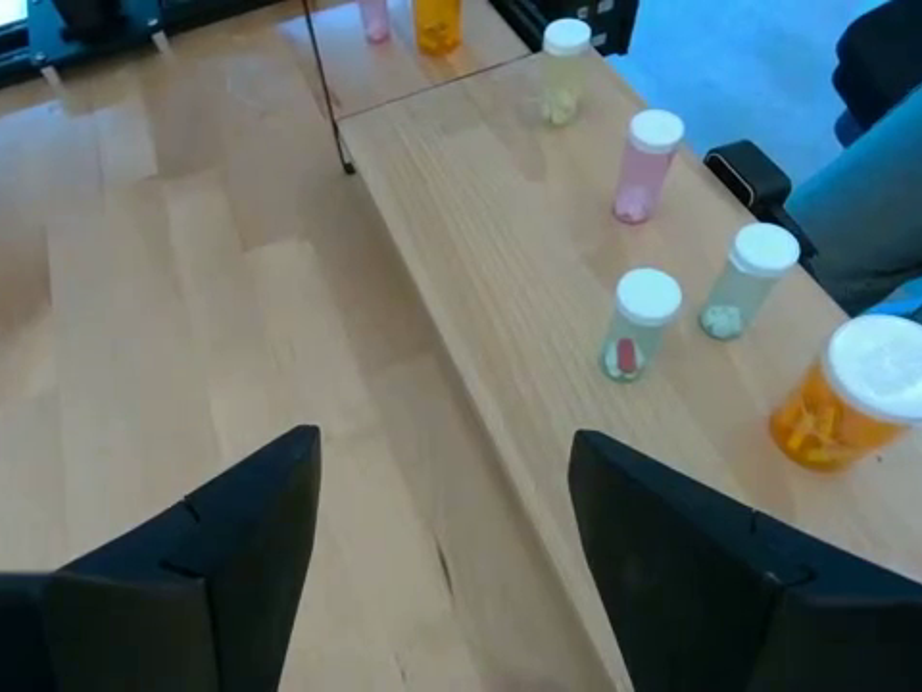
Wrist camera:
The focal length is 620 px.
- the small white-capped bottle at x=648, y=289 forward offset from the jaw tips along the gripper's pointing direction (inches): 6.5
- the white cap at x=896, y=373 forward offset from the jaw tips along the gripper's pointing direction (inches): 4.6
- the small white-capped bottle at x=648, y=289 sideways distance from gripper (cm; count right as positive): 10.0
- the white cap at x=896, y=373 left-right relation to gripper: right
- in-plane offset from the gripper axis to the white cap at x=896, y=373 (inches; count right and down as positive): (7.0, 1.2)
